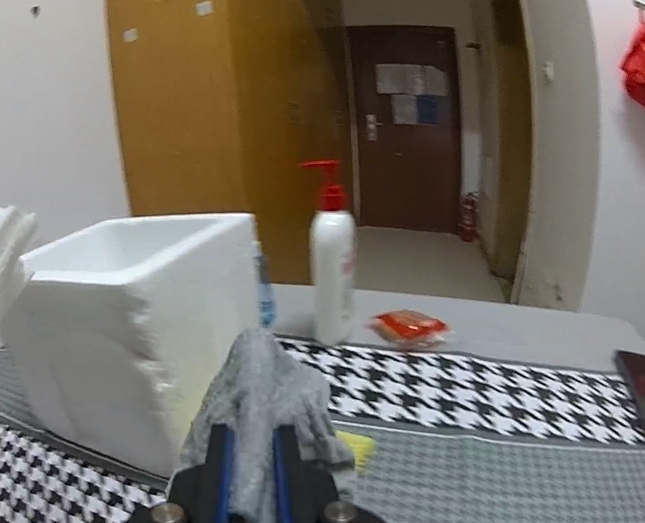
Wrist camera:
1. Any red packet in view? Return a boolean.
true
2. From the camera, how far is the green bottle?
I don't see a green bottle.
3. What is the depth value of the white pump bottle?
40.2 centimeters
4. From the camera, how far is the white foam box at (148, 308)?
20.2 centimeters
5. Tell me the distance from the viewpoint to point (509, 108).
231.2 centimeters
6. How far back from the lens is the grey cloth?
10.7 centimeters
7. Which has more distance from the camera: point (237, 481) or point (575, 411)?
point (575, 411)
